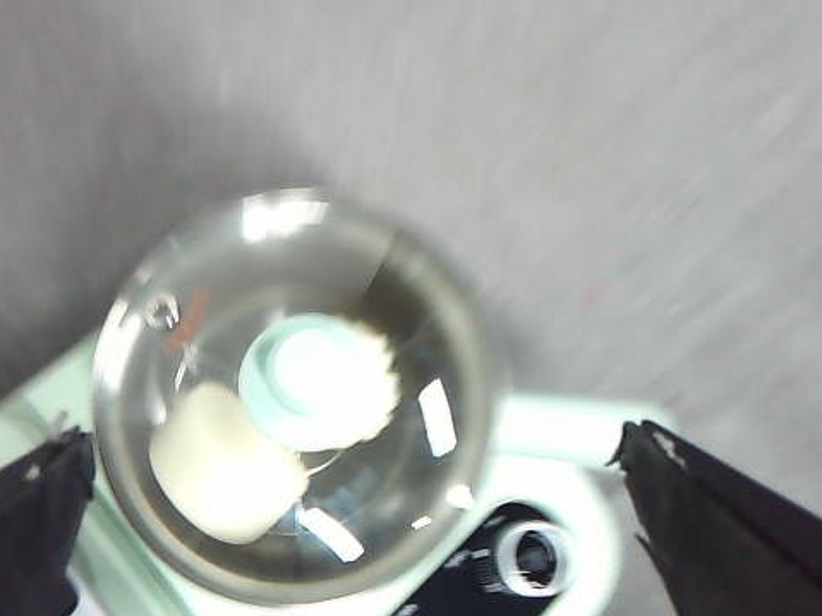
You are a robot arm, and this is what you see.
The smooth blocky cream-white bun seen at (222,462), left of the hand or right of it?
left

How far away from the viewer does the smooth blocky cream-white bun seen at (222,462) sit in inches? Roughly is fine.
12

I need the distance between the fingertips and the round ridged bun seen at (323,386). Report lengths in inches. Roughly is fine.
5

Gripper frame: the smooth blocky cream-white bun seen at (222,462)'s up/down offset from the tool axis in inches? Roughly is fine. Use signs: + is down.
4

